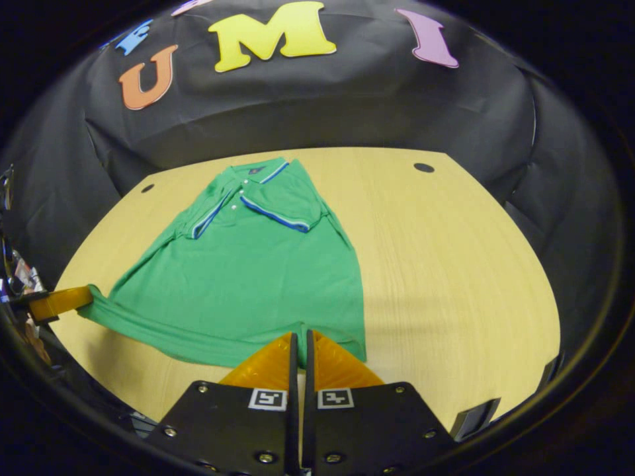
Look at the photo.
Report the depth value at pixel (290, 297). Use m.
0.239 m.
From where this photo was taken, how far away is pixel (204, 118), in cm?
49.7 cm.
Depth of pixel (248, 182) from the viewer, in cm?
44.3 cm.
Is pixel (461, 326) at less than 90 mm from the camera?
No.
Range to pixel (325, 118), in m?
0.517 m.
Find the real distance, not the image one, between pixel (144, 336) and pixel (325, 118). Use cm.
67.7 cm.
